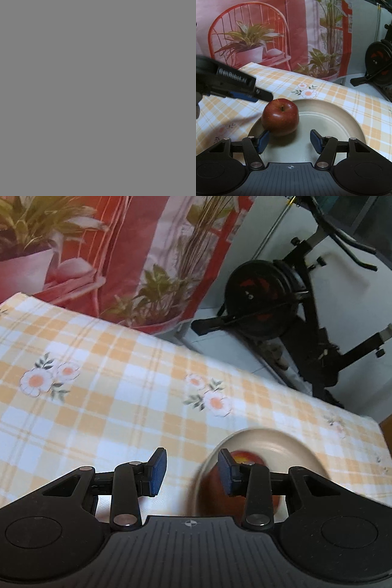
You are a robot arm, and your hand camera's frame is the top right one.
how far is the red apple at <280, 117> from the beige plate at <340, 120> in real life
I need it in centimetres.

Roughly 12.4 centimetres

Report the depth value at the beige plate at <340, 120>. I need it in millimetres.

Roughly 200 millimetres

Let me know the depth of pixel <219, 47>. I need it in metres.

Roughly 0.412 metres

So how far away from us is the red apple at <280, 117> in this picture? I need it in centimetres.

Roughly 13.7 centimetres

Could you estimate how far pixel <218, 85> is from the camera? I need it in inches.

Roughly 4.2 inches

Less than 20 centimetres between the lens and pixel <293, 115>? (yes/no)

Yes

